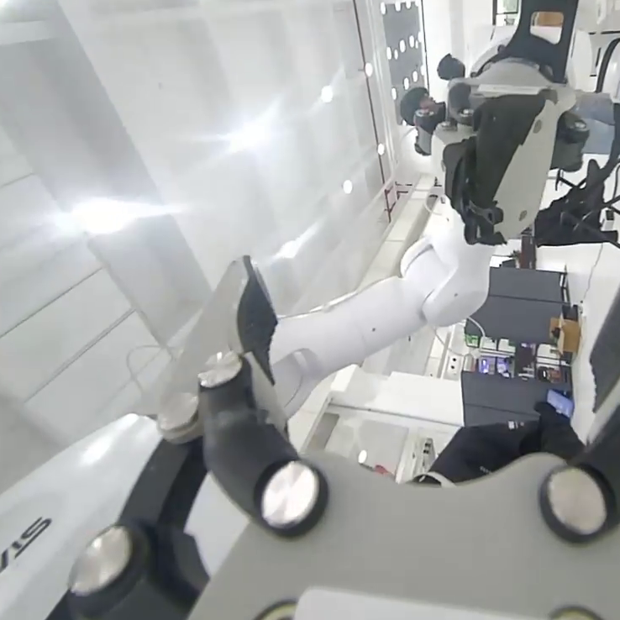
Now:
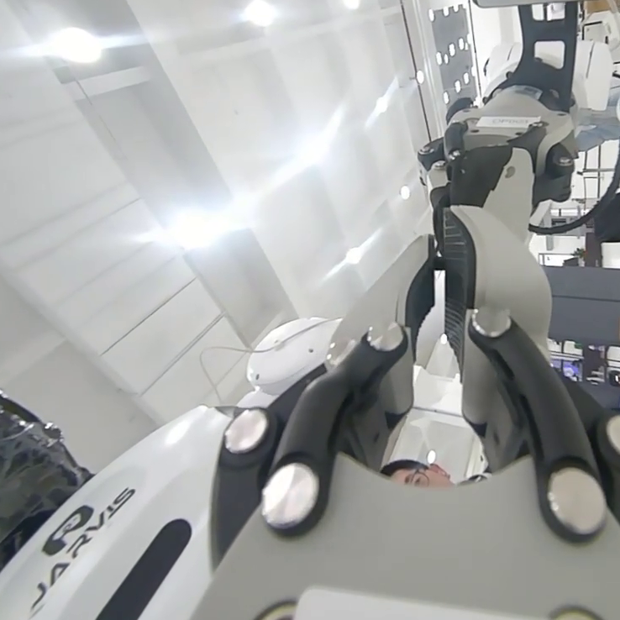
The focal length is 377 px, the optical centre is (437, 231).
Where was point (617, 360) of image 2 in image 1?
[545, 357]
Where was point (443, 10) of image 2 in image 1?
[395, 5]
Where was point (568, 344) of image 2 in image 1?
[502, 342]
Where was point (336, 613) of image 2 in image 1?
on the gripper
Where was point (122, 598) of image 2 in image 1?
out of view
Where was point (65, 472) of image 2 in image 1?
out of view
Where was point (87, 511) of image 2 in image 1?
out of view
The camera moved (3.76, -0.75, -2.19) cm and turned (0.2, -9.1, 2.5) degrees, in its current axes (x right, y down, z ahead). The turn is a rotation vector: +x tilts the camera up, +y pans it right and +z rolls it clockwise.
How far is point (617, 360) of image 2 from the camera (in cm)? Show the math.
Match in image 1: (545, 357)
Lens distortion: small
With the camera's turn undone = (545, 357) rotated by (-0.2, 9.1, -2.5) degrees = (620, 360)
Parallax in x = 620 − 617 = 3 px, too small to triangulate
Depth ≈ 451.4 cm
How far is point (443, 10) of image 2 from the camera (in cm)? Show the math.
Match in image 1: (395, 5)
Lens distortion: small
With the camera's turn undone = (395, 5) rotated by (-0.2, 9.1, -2.5) degrees = (445, 9)
Parallax in x = 445 − 443 = 2 px, too small to triangulate
Depth ≈ 597.7 cm
